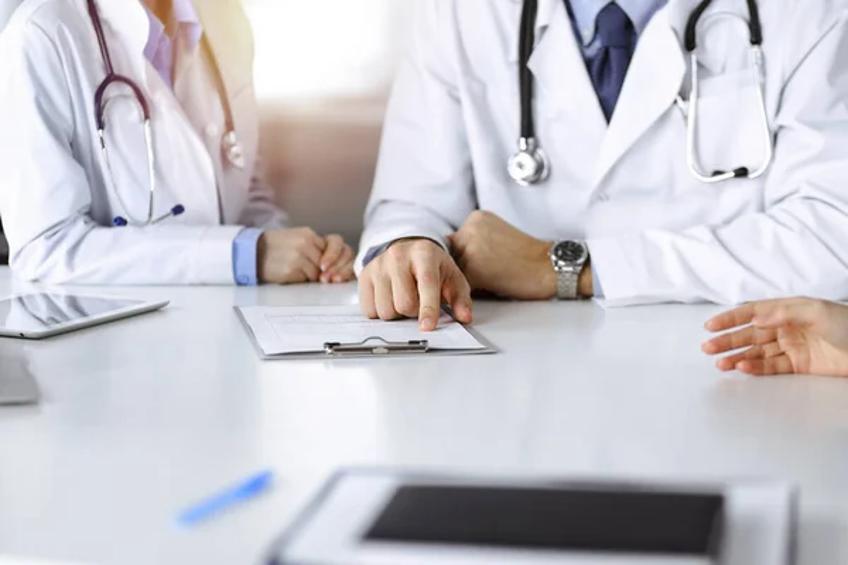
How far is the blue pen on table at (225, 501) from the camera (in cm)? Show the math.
Endpoints: (178, 523), (274, 475)
Actual span ~ 6.8 cm
Apparent span = sqrt((274 - 178)**2 + (523 - 475)**2) = 107 px
Focal length ~ 1090 px
Depth = focal length * actual span / apparent span = 1090 * 6.8 / 107 = 69.3 cm
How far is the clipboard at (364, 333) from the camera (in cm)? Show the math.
Endpoints: (247, 333), (473, 330)
Actual span ~ 23.4 cm
Apparent span = sqrt((473 - 247)**2 + (333 - 330)**2) = 226 px
Depth = focal length * actual span / apparent span = 1090 * 23.4 / 226 = 112.9 cm
